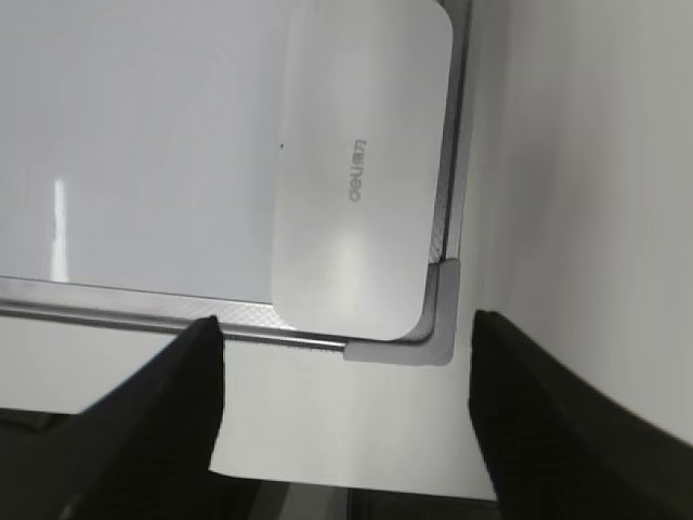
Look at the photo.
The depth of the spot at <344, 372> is 25.0 centimeters.
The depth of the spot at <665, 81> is 22.3 centimeters.
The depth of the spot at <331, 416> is 25.3 centimeters.
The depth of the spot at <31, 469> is 6.5 centimeters.
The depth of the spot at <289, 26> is 22.8 centimeters.
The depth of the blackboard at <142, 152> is 24.1 centimeters.
